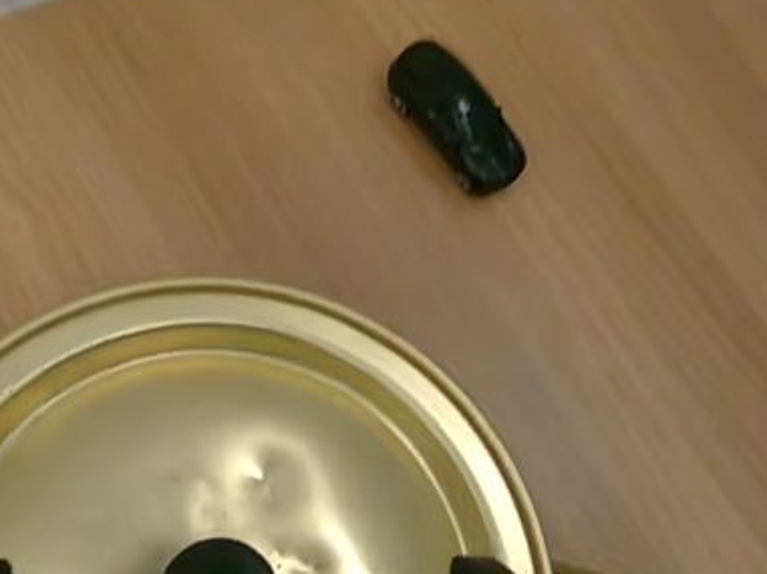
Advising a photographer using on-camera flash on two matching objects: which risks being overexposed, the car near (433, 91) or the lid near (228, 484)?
the lid

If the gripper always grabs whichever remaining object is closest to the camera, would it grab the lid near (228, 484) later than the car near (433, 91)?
no

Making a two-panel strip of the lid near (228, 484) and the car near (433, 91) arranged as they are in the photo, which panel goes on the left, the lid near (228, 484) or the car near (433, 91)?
the lid

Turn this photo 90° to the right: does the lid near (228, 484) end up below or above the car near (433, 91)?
above

